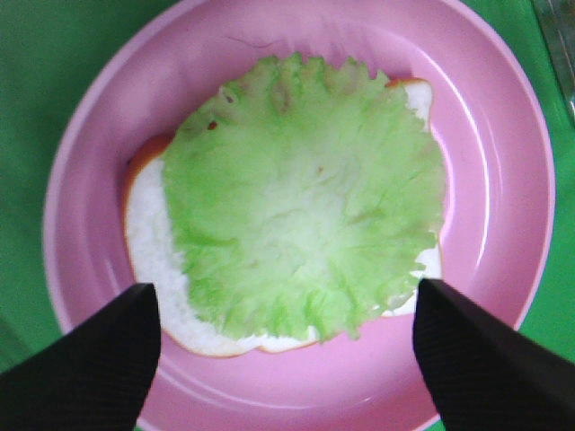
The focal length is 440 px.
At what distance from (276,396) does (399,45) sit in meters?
0.17

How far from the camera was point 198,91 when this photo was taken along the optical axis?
0.555ft

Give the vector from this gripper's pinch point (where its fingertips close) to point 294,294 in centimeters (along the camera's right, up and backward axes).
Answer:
(0.4, -0.9, -6.1)

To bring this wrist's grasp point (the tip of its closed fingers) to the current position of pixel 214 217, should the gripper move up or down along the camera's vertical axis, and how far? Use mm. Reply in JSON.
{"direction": "up", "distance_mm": 24}

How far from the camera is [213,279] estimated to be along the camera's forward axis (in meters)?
0.17

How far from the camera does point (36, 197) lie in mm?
172

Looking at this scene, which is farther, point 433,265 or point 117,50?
point 433,265

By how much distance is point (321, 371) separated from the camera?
0.22 m

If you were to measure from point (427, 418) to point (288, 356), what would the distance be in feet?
0.23

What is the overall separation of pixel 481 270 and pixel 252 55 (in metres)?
0.15

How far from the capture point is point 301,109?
0.16m

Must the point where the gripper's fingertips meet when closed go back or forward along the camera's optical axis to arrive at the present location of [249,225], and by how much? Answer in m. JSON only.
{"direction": "forward", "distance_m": 0.044}

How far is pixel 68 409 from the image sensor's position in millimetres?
72

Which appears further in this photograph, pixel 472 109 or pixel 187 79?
pixel 472 109

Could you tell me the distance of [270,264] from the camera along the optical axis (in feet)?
0.57

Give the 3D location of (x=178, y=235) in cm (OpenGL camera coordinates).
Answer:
(-3.9, -1.5, -16.3)

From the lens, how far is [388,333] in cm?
22.6

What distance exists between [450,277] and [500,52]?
0.361 ft

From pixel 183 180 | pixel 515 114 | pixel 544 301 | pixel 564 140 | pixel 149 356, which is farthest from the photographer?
pixel 544 301

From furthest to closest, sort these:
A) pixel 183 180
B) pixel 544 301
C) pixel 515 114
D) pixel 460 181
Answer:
pixel 544 301, pixel 460 181, pixel 515 114, pixel 183 180

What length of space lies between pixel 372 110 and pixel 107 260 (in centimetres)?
11.6

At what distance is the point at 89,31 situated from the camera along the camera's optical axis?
0.16 meters

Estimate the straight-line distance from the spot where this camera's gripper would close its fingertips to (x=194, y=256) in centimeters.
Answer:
5.7

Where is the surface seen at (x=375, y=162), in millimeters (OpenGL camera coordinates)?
(35, 13, -175)

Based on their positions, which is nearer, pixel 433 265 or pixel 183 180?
pixel 183 180

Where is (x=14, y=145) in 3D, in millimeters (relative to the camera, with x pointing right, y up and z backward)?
(-100, 18, -165)

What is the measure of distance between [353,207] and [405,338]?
90 mm
